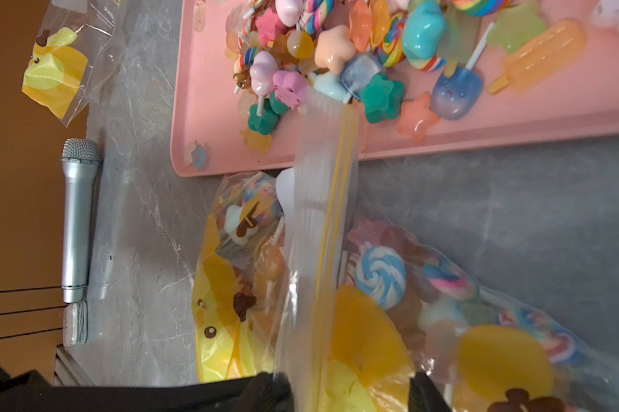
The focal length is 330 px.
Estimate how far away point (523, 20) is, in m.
0.136
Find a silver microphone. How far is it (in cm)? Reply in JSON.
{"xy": [82, 151], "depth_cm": 49.0}
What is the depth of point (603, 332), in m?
0.118
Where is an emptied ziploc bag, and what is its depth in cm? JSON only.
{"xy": [79, 46], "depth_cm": 45.2}
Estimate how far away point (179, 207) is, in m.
0.335
